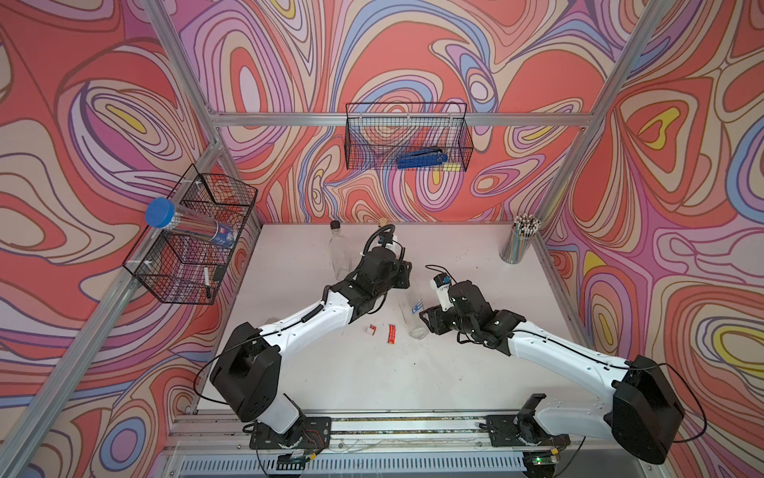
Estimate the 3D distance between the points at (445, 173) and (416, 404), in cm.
78.3
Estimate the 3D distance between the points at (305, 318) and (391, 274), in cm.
27.2
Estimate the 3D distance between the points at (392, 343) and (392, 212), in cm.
55.9
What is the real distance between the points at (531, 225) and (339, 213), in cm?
72.7
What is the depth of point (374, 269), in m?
0.619
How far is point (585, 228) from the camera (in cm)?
97.1
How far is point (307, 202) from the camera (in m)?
1.183
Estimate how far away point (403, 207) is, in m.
1.218
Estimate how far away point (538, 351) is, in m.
0.528
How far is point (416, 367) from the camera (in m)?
0.863
